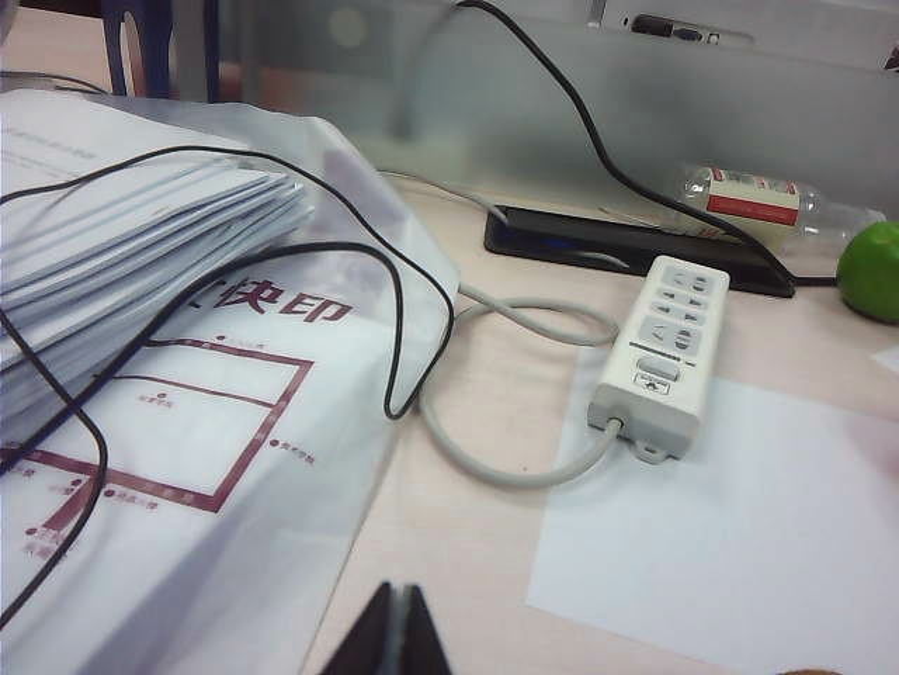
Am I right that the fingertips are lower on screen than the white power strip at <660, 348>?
yes
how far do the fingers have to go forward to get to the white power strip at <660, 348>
approx. 25.9 centimeters
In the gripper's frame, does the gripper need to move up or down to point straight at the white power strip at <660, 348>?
down
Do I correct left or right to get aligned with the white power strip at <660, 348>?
right
